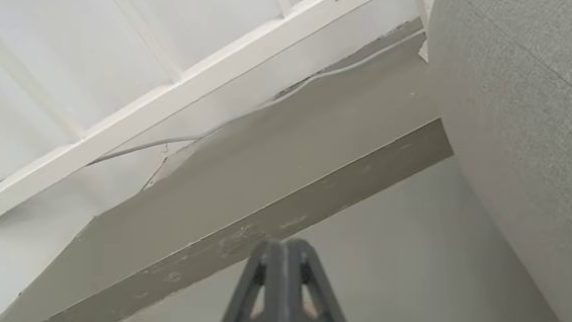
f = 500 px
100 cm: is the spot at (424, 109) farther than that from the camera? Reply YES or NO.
NO.

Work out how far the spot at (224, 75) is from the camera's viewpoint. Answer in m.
0.791

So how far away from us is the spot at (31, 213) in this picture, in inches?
36.9

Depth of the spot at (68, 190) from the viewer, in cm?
98.9

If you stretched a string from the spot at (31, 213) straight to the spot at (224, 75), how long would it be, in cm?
48.3

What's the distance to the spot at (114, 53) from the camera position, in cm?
98.8

